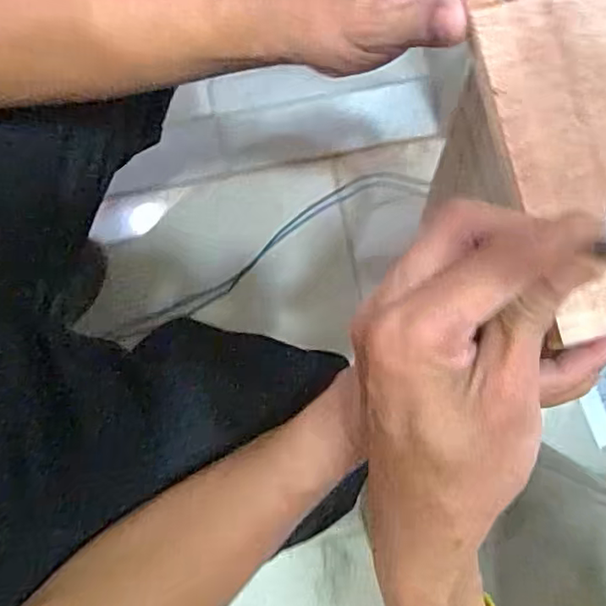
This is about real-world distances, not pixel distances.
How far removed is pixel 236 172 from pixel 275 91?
123mm

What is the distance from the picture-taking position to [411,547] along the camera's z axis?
0.731ft

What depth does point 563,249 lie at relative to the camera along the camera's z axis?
0.193m

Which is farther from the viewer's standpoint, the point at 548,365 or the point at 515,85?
the point at 548,365

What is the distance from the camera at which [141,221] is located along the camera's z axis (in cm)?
81.3

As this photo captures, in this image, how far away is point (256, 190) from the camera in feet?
2.685

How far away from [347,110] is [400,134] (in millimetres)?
82

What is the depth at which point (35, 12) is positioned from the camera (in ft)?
1.127

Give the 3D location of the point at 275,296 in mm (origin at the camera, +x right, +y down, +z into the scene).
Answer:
(-33, -11, 784)

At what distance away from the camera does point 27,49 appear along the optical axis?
1.161 ft

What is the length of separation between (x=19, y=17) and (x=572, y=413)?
28.55 inches

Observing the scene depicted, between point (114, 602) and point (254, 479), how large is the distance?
0.092m

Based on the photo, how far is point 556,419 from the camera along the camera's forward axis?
2.463 ft

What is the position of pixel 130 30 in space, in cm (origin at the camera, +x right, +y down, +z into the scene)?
(-9.9, -16.1, 34.6)

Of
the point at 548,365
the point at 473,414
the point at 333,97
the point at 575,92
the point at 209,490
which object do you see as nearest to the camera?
the point at 473,414

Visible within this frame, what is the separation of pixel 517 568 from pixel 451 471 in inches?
14.44

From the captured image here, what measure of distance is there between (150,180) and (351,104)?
293mm

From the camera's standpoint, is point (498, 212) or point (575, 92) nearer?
point (498, 212)

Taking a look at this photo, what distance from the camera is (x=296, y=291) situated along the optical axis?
781mm

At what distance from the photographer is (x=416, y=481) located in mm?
215

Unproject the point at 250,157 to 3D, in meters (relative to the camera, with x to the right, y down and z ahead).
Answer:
(-0.069, -0.205, 0.811)

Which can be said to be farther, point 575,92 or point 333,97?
point 333,97

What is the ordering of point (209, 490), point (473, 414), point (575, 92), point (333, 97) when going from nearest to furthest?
point (473, 414), point (575, 92), point (209, 490), point (333, 97)
